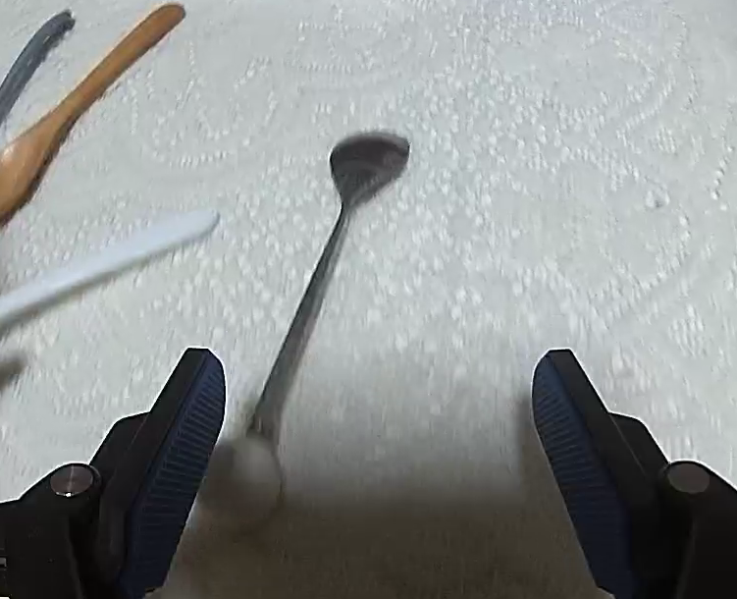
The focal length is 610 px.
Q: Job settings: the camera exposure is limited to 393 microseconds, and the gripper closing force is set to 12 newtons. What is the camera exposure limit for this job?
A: The camera exposure limit is 393 microseconds.
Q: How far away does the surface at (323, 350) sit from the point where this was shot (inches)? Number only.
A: 6.5
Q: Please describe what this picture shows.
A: An open gripper with dark jaws is positioned over a pale, textured surface on which a metallic utensil, a wooden spoon and other slender items are lying.
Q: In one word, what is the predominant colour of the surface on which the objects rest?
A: White
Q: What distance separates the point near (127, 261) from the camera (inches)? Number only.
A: 7.3
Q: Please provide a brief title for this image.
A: Gripper Above Assorted Utensils
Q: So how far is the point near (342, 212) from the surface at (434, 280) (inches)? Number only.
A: 1.5
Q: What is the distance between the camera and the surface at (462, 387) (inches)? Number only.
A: 6.1
